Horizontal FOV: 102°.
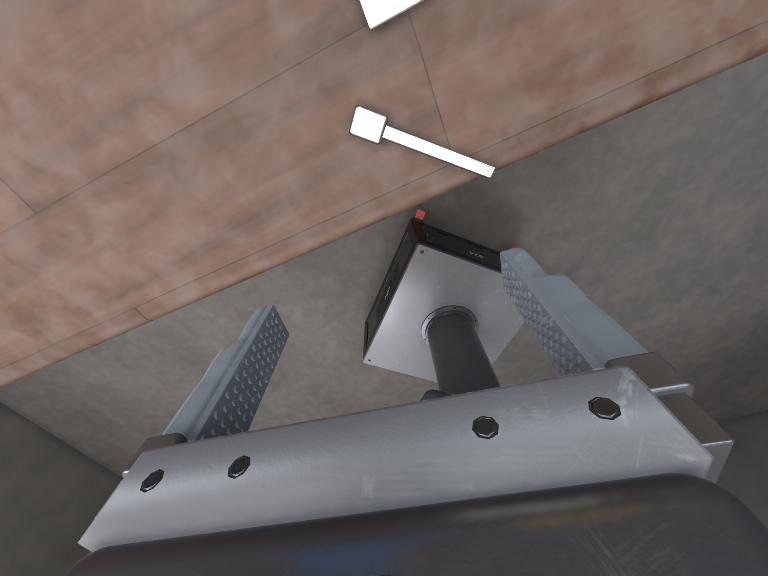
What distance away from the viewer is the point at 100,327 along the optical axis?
43.0 centimetres

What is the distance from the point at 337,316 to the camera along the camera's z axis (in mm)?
1408

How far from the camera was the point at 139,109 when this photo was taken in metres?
0.301

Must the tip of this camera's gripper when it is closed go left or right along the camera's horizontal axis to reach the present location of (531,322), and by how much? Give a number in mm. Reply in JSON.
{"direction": "right", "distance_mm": 55}

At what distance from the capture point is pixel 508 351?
154.0cm

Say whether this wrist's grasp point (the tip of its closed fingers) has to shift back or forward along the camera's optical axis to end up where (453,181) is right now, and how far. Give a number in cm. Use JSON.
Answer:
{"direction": "forward", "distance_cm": 18.8}

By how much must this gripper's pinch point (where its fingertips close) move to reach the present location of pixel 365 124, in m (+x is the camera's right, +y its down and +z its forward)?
(-0.019, -0.163, 0.151)

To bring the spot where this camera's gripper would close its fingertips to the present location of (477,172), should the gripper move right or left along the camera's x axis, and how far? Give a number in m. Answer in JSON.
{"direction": "right", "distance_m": 0.098}

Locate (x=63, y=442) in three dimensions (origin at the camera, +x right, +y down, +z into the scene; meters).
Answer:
(-1.847, 0.891, 1.806)

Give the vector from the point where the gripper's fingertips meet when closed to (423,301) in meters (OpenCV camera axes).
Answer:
(0.127, 0.040, 0.865)

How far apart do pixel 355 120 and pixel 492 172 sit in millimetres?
151

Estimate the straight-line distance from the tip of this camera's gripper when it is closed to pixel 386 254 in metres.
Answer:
1.113

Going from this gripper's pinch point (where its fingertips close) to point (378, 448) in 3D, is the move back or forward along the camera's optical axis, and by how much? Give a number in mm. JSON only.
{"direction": "back", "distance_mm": 94}

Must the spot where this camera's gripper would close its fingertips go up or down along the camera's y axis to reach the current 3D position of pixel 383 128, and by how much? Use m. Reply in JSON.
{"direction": "up", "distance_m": 0.161}

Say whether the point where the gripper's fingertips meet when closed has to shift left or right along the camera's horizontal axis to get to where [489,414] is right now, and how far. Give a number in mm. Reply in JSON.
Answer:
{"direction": "right", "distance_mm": 19}

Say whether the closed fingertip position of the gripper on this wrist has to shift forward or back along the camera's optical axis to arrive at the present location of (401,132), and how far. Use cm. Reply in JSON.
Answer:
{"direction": "forward", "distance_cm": 15.7}

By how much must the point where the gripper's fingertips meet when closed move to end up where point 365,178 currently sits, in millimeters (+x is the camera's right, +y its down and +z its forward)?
(-21, -122, 184)

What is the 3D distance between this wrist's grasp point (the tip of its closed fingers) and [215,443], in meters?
0.097
